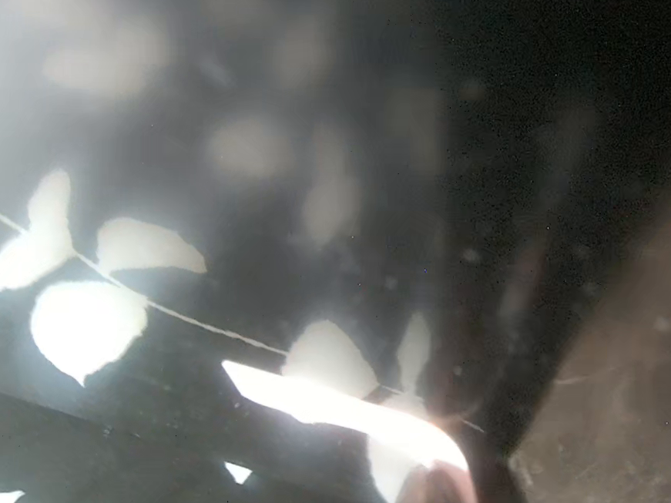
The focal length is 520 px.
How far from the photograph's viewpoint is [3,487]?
1.432 feet

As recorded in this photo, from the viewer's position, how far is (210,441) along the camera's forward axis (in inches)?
18.88

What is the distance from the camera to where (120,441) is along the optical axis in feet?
1.510

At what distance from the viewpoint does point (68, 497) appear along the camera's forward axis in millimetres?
446

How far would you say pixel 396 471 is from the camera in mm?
516

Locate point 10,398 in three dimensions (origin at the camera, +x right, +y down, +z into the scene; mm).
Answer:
(-223, 94, 446)

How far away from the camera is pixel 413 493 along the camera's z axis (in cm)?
8.5

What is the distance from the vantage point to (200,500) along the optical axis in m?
0.470

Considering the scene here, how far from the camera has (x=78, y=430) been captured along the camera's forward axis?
1.490 ft

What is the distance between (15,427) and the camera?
44.4 centimetres
